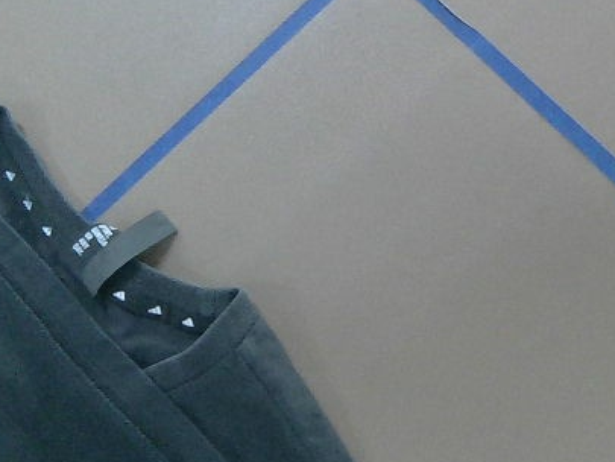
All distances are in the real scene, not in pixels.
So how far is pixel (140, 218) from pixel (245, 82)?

9.1cm.

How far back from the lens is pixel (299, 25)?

37.7cm.

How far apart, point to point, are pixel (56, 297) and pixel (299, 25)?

19.1cm.

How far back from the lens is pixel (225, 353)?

35.3cm.

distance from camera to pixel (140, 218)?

37.6cm.

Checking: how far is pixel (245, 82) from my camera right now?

37.7cm.

